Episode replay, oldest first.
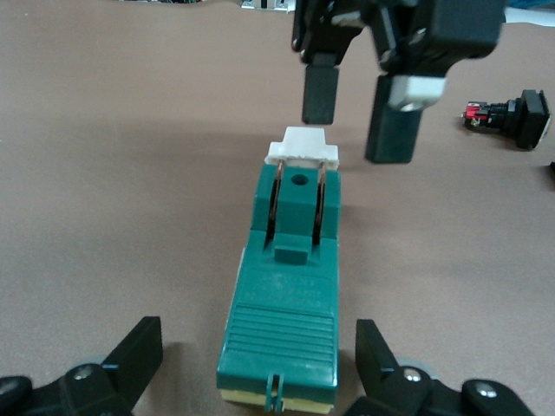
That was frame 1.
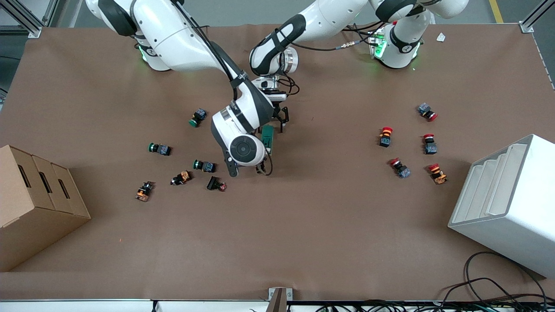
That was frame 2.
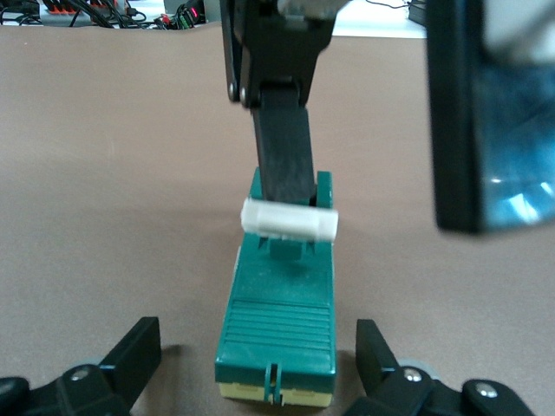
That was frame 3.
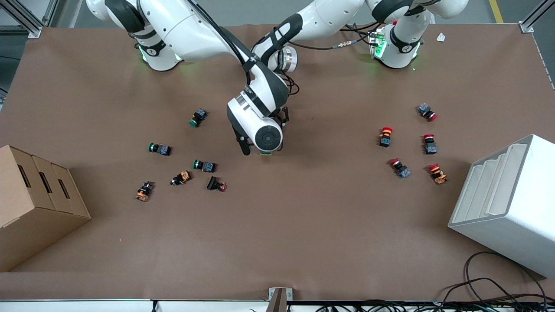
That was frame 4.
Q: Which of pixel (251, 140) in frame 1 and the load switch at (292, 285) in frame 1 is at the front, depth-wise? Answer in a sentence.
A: In the comparison between pixel (251, 140) in frame 1 and the load switch at (292, 285) in frame 1, the closer to the camera is the load switch at (292, 285) in frame 1.
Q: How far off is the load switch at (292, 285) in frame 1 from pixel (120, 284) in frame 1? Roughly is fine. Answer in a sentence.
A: Going straight from pixel (120, 284) in frame 1 to the load switch at (292, 285) in frame 1 covers 0.09 m.
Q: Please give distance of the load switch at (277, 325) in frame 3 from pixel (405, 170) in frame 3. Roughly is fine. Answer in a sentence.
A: Going straight from the load switch at (277, 325) in frame 3 to pixel (405, 170) in frame 3 covers 0.19 m.
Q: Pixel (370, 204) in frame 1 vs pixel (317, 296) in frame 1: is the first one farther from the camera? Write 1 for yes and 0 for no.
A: 1
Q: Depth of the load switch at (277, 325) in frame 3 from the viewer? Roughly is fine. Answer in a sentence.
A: From the lens, the load switch at (277, 325) in frame 3 is about 0.13 m away.
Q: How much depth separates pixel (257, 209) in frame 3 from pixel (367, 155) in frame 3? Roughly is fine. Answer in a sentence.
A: How much farther pixel (367, 155) in frame 3 is than pixel (257, 209) in frame 3 from the camera: 0.16 m.
